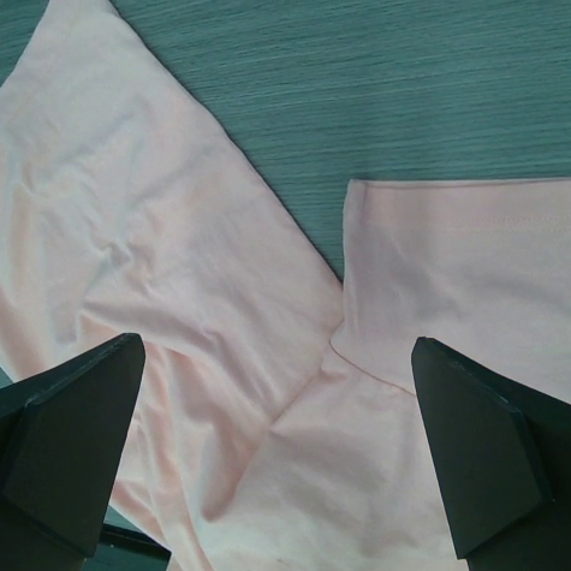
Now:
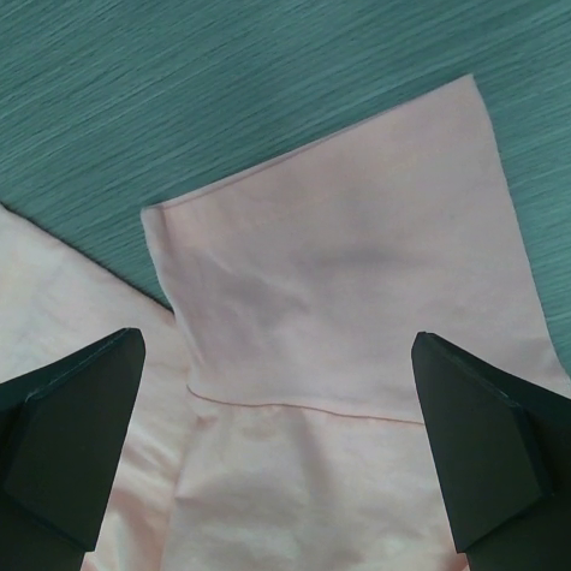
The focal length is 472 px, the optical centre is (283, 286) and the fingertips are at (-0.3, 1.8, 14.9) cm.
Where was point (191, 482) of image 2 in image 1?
[291, 423]
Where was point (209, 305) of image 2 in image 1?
[378, 281]
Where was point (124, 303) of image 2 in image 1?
[296, 252]
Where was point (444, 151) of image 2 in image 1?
out of view
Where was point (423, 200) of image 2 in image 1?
out of view
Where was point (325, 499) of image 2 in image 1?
[405, 482]
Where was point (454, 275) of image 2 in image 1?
out of view
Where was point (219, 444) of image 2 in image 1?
[334, 400]
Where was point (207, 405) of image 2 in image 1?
[341, 364]
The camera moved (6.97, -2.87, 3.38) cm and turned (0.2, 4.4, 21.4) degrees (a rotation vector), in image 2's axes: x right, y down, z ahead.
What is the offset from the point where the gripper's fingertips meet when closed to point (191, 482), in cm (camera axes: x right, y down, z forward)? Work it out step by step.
Same point in image 1: (291, 423)
Lens distortion: small
With the camera's turn undone = (291, 423) rotated by (-0.2, -4.4, -21.4) degrees = (305, 419)
Shift in x = 305 − 191 = 114 px
Pixels from centre = 305 − 283 = 22 px
Depth = (focal length × move right − pixels from centre × move ahead) ÷ shift = (472 × 6.97 − 22 × 3.38) ÷ 114 = (3289.84 − 74.36) ÷ 114 = 3215.48 ÷ 114 = 28.2 cm
Right of the camera = (x − centre x) × depth ÷ focal length = (191 − 283) × 28.2 ÷ 472 = -5.5 cm
Down from the camera = (y − centre y) × depth ÷ focal length = (482 − 286) × 28.2 ÷ 472 = 11.7 cm
Offset = (right, down, depth) − fingertips = (-5.5, 11.7, 28.2) − (-0.3, 1.8, 14.9) = (-5.2, 9.9, 13.3) cm
Is that point where the fingertips would close? no
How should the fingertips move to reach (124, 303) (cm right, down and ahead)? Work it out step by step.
Same point in image 1: (296, 252)
Lens distortion: small
With the camera's turn undone = (296, 252) rotated by (-0.2, -4.4, -21.4) degrees = (248, 258)
Shift in x = 248 − 124 = 124 px
Pixels from centre = 248 − 283 = -35 px
Depth = (focal length × move right − pixels from centre × move ahead) ÷ shift = (472 × 6.97 − (-35) × 3.38) ÷ 124 = (3289.84 − (-118.3)) ÷ 124 = 3408.14 ÷ 124 = 27.5 cm
Right of the camera = (x − centre x) × depth ÷ focal length = (124 − 283) × 27.5 ÷ 472 = -9.3 cm
Down from the camera = (y − centre y) × depth ÷ focal length = (303 − 286) × 27.5 ÷ 472 = 1.0 cm
Offset = (right, down, depth) − fingertips = (-9.3, 1.0, 27.5) − (-0.3, 1.8, 14.9) = (-9.0, -0.8, 12.6) cm
Is that point where the fingertips would close? no
